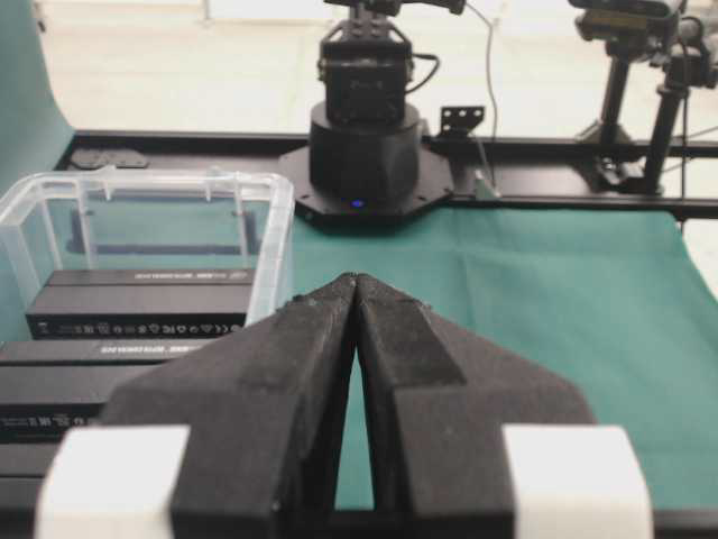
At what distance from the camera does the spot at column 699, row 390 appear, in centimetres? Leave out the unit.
53
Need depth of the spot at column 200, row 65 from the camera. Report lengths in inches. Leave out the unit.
113
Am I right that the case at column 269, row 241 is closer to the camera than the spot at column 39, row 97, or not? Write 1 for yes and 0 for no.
1
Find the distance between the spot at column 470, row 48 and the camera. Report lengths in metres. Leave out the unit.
3.11
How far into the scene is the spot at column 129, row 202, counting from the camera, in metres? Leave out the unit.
0.51
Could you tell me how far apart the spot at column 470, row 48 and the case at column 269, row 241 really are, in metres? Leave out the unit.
2.88
